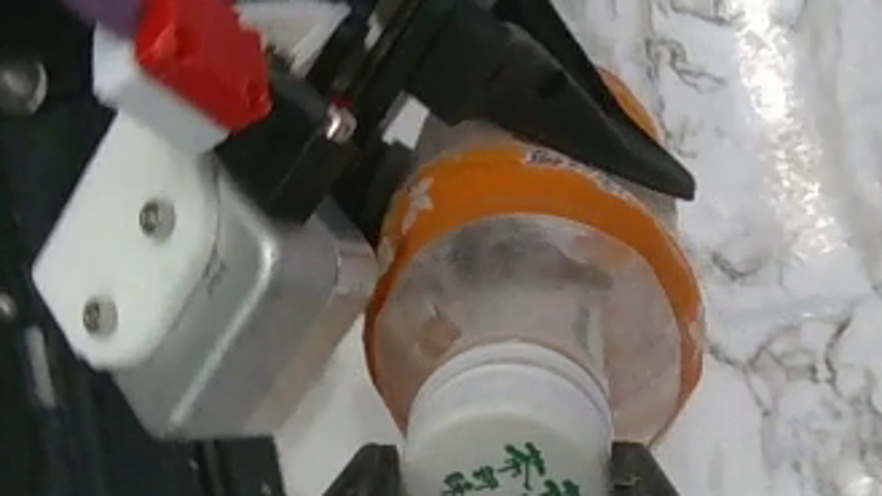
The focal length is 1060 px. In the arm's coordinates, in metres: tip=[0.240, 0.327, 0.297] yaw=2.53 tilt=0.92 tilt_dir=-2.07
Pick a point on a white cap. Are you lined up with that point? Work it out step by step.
White cap: pixel (508, 441)
Going straight down, the gripper lands at: (511, 466)
Gap right in the picture ≈ 0.004 m
Gap up in the picture ≈ 0.005 m
Picture right, in the arm's axes = (cos(yaw), sin(yaw)) = (cos(2.53), sin(2.53)) = (-0.819, 0.574)
Picture up, in the arm's axes = (-sin(yaw), cos(yaw)) = (-0.574, -0.819)
Move = gap right * picture right + gap up * picture up = 0.004 * (-0.819, 0.574) + 0.005 * (-0.574, -0.819) = (-0.006, -0.002) m
New position = tip + move = (0.240, 0.327) + (-0.006, -0.002) = (0.234, 0.325) m
Distance to move = sqrt((-0.006)^2 + (-0.002)^2) = 0.006 m
Lined up (within 0.02 m)? 0.006 < 0.02, so yes
